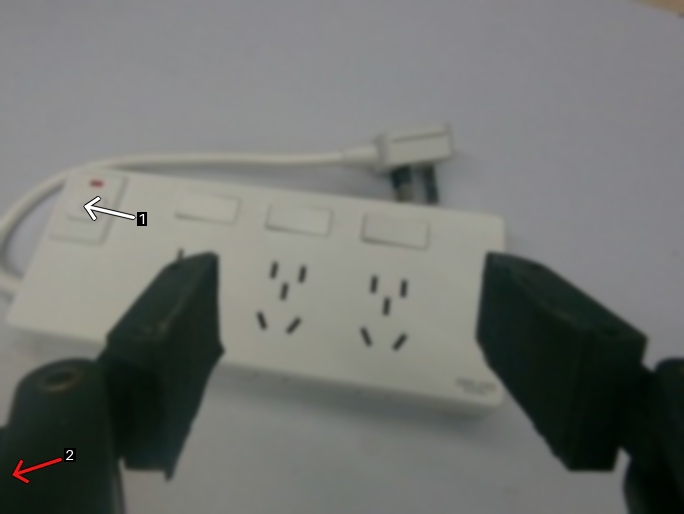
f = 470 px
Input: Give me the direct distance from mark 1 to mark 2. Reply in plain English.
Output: roughly 19.3 centimeters
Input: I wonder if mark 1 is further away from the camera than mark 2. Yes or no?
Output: Yes.
